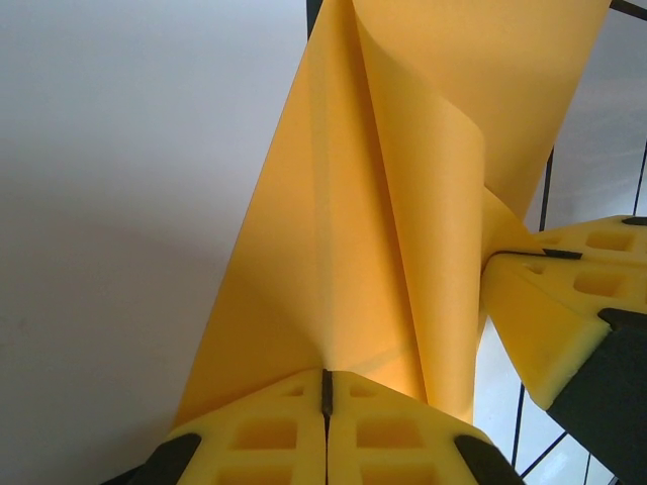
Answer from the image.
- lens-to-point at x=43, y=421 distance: 2.4 inches
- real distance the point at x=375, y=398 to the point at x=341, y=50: 2.7 inches
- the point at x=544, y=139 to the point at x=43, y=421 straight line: 6.0 inches
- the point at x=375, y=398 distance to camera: 3.0 inches
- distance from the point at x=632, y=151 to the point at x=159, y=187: 8.4 inches
